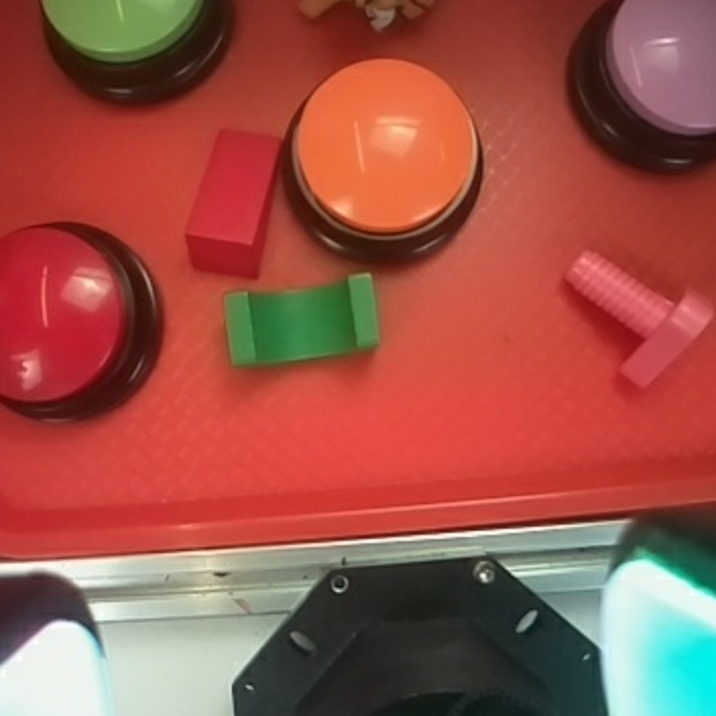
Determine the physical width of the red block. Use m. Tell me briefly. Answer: Something like 0.031m.
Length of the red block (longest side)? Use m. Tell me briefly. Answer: Approximately 0.064m.
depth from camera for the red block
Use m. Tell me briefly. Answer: Its depth is about 0.289m.
